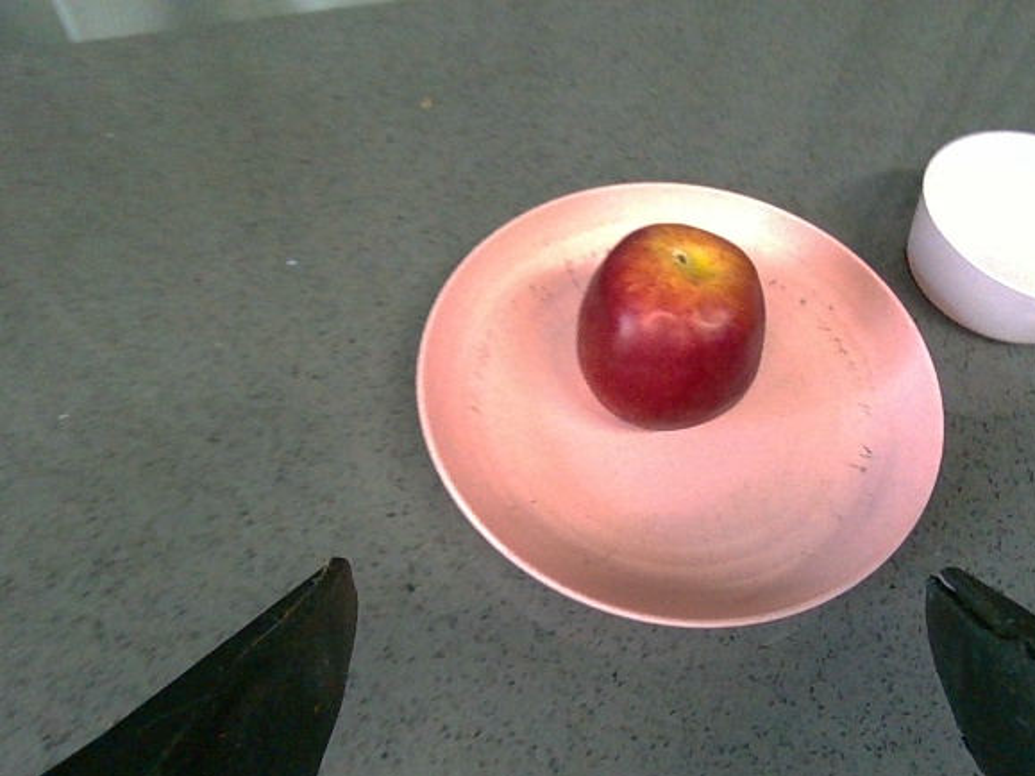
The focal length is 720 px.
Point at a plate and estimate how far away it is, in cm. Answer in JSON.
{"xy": [538, 485], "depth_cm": 30.3}
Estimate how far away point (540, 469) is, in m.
0.308
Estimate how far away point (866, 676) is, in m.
0.272
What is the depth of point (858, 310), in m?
0.338
